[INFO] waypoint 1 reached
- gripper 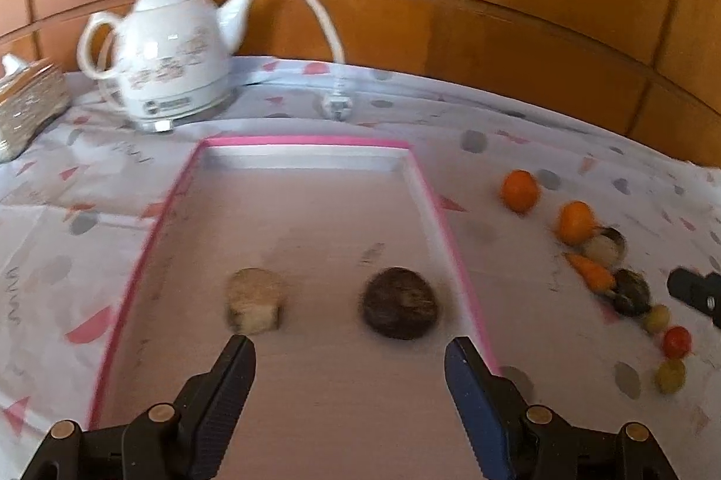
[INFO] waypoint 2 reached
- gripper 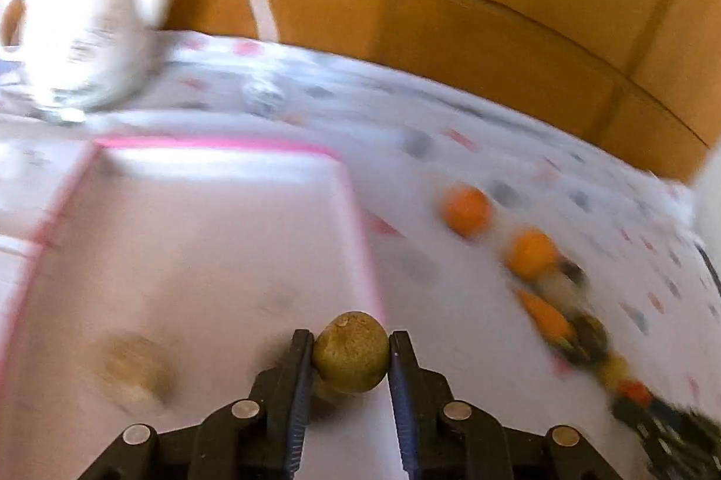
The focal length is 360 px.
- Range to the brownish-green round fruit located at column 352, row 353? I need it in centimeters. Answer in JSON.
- {"value_cm": 10.3}
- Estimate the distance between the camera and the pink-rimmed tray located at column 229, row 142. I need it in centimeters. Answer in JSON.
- {"value_cm": 23.8}
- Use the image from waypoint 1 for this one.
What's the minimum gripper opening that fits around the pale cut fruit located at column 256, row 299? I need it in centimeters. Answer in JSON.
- {"value_cm": 3.1}
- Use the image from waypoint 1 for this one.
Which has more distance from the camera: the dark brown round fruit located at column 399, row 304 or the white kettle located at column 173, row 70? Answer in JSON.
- {"value": "white kettle"}
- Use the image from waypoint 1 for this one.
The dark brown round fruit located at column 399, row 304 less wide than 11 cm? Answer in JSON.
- {"value": true}
